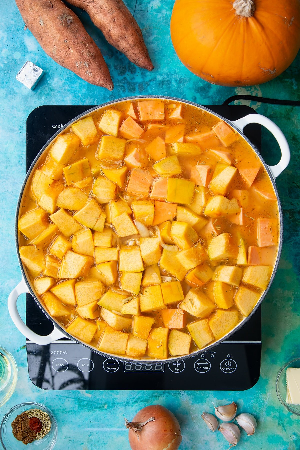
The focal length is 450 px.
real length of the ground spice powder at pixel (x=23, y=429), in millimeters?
~38 millimetres.
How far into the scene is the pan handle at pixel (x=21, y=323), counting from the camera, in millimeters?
~514 millimetres.
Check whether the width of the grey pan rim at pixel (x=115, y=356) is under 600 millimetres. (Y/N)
Y.
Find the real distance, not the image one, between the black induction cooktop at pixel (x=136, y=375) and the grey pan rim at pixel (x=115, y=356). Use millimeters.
~67 millimetres.
